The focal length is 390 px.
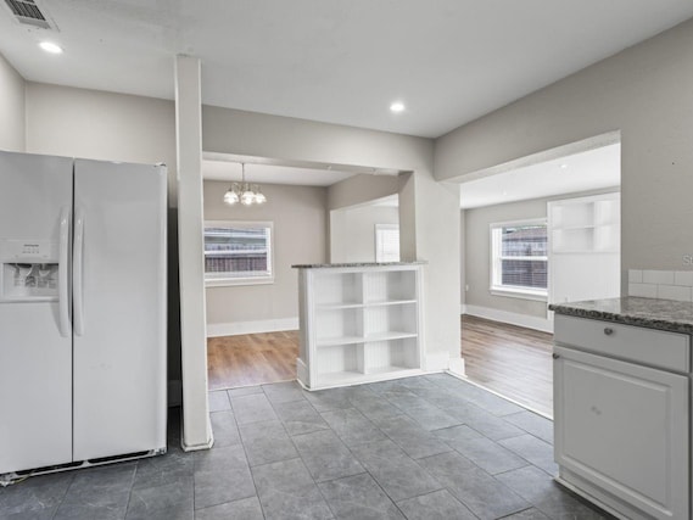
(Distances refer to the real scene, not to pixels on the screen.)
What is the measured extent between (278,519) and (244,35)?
255 cm

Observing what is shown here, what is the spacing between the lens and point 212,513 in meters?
1.88

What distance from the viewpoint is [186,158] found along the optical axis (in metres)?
2.50

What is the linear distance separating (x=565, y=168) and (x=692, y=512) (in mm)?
4014

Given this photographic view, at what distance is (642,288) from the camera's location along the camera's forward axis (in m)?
2.31

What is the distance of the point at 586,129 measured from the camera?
2.64 metres

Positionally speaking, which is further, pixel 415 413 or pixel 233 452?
pixel 415 413

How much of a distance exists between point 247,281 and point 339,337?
319 centimetres

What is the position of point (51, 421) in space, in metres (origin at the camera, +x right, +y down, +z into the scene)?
(-1.65, 0.91, 2.23)

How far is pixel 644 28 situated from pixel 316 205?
540 centimetres

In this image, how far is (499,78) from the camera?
2.81 metres

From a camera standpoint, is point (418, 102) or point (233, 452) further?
point (418, 102)

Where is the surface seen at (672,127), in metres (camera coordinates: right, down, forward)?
(1.81, -0.74, 2.17)

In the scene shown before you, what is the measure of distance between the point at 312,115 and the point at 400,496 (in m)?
2.98

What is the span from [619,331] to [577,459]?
0.71 m

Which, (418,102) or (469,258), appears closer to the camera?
(418,102)

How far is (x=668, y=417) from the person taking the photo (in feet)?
5.19

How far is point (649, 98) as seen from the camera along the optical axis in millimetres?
2269

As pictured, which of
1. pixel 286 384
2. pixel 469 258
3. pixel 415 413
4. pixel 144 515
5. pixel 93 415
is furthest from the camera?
pixel 469 258

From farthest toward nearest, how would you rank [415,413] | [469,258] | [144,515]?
1. [469,258]
2. [415,413]
3. [144,515]

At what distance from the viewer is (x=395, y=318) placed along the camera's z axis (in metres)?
4.18

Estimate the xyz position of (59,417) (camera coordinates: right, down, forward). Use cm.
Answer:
(-162, 89, 224)

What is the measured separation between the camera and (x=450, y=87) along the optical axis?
9.74 feet
